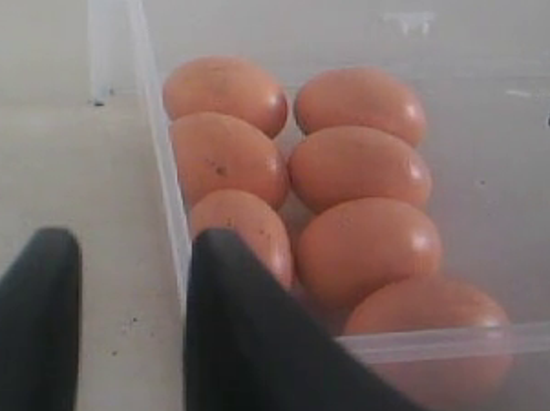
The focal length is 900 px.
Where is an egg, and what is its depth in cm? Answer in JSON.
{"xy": [349, 163], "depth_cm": 33.9}
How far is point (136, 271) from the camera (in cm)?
35.1
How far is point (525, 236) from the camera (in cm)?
37.0
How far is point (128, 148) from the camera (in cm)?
41.9
